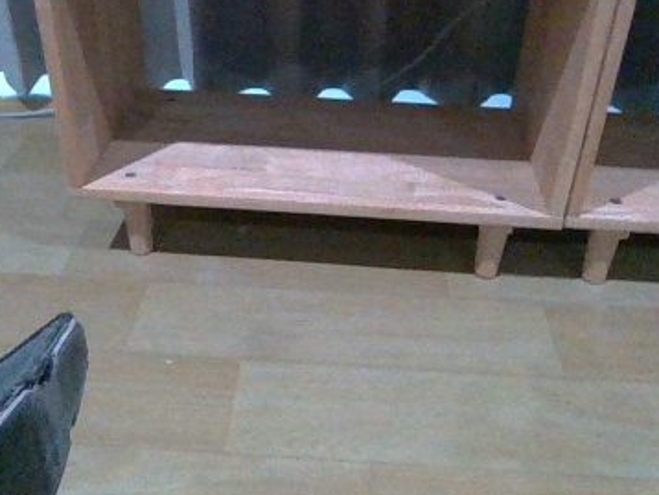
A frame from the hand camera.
Q: Estimate the real-world distance between pixel (153, 302) and the wood floor at (369, 422). I need it in m.
A: 0.314 m
Q: Estimate the distance that separates pixel (306, 269) and pixel (63, 225). I need it in m.
A: 0.359 m
Q: Camera distance of the wood floor at (369, 422)? I need it in m.
A: 0.786 m
Q: distance from camera to pixel (120, 245)? I need it in m.
A: 1.011 m
Q: Work out how far pixel (440, 359) is from the camera's viewpoint. I need it in m.
A: 0.863 m
